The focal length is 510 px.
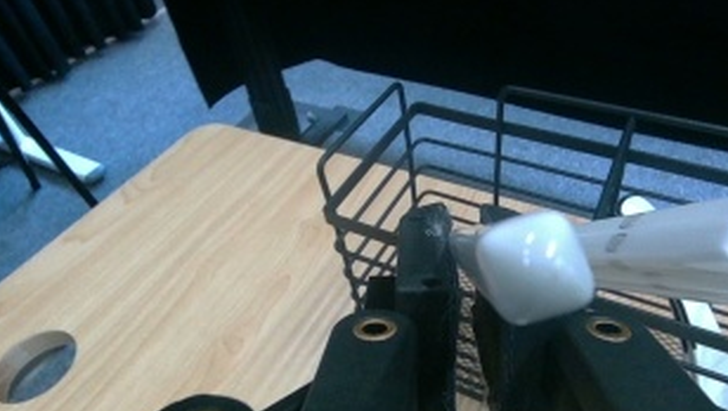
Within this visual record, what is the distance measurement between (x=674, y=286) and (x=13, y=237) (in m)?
1.62

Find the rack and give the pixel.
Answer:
(573, 149)

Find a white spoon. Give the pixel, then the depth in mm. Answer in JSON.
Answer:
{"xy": [670, 258], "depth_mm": 85}

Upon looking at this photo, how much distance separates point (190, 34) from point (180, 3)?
0.242 ft

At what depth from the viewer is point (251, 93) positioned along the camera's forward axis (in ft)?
4.74

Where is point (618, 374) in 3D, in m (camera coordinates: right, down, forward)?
(0.031, 0.021, 0.060)

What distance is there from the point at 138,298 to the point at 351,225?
22.6 centimetres

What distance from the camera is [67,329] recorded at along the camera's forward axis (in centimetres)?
34.7

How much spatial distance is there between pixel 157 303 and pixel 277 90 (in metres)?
1.16

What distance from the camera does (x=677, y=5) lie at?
76.9 cm

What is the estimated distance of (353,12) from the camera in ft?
3.91

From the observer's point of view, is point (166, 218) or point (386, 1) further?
point (386, 1)

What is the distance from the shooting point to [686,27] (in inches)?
30.62

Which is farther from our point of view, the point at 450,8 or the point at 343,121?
the point at 343,121

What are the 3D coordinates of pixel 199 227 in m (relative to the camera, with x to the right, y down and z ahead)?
(-0.123, 0.017, 0.401)

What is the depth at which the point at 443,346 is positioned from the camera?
0.08 m

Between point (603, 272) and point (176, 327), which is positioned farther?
point (176, 327)

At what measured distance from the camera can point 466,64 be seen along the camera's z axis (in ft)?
3.54

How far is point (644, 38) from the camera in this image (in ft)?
2.72
